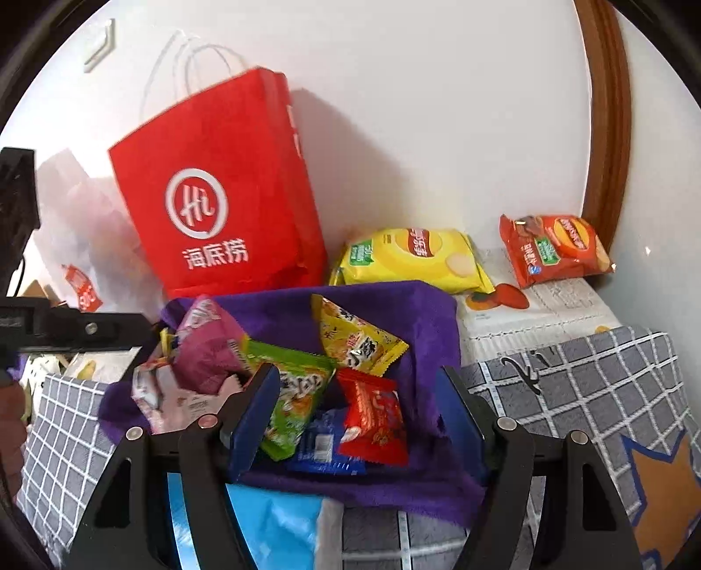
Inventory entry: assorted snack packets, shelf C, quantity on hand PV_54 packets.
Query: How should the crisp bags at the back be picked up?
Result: Grip them gently so the crisps inside don't get crushed.
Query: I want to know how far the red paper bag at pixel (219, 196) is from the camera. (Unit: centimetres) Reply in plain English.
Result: Close to 24.8 cm.
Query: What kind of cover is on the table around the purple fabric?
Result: A grey cloth with white grid lines
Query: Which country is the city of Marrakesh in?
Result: Morocco
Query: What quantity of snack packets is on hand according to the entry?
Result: The entry lists PV_54 packets on hand.
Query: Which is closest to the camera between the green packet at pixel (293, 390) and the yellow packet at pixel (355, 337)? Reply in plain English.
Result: Should be the green packet.
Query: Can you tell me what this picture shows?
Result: A gripper's black jaws reach towards colourful snack packets lying on purple cloth, with a red paper bag and more snack bags behind them.
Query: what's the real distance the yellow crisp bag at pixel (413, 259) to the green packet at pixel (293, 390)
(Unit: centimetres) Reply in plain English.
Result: The distance is about 20.5 cm.
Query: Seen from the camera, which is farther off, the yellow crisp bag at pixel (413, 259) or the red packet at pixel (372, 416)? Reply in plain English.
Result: I think the yellow crisp bag.
